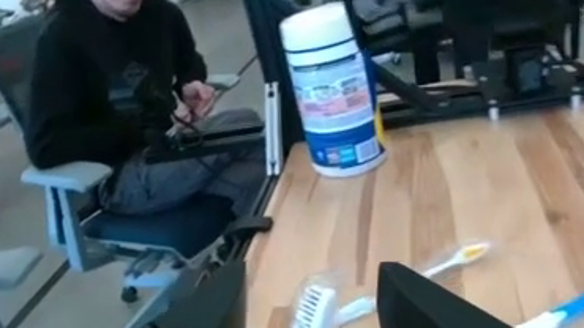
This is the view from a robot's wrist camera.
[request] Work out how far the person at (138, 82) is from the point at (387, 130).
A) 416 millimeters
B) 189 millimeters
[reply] A)
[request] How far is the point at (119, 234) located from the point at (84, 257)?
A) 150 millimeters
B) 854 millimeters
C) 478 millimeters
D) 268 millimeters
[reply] A)
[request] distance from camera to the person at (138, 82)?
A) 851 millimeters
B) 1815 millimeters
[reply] A)
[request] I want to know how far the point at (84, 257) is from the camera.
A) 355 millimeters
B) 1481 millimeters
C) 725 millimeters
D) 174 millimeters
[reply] B)
